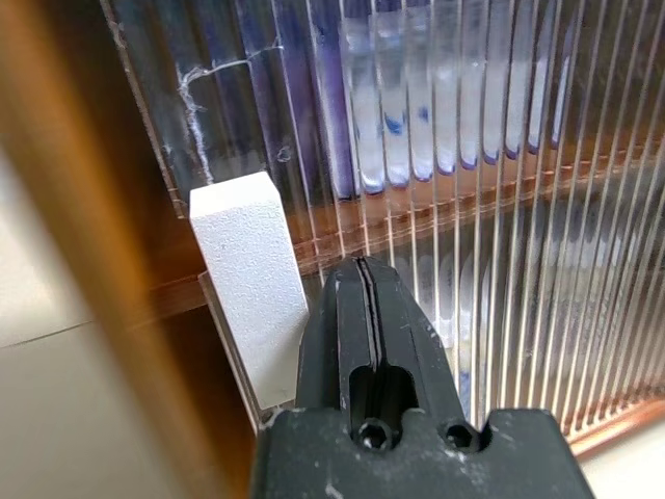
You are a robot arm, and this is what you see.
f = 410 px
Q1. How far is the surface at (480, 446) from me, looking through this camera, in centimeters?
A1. 6.4

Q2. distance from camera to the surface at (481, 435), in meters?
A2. 0.066

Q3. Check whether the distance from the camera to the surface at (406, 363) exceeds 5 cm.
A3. yes

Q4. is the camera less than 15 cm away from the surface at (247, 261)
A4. yes

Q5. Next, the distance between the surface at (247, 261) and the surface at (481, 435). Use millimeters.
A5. 57

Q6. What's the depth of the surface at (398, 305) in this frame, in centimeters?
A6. 8.6

